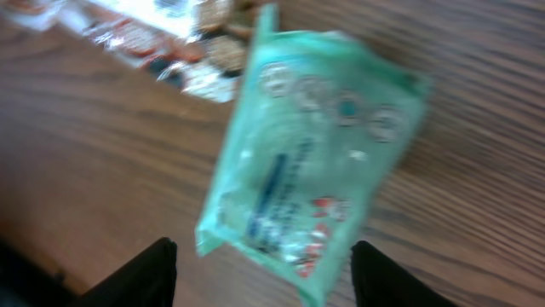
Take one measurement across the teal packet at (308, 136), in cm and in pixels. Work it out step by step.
True span ≈ 10.6 cm
Opposite edges: (251, 258), (354, 40)
Apparent span = √((354 − 251)² + (258 − 40)²) = 241 px
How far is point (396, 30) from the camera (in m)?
0.113
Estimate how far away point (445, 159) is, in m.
0.118
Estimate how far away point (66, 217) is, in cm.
22.4
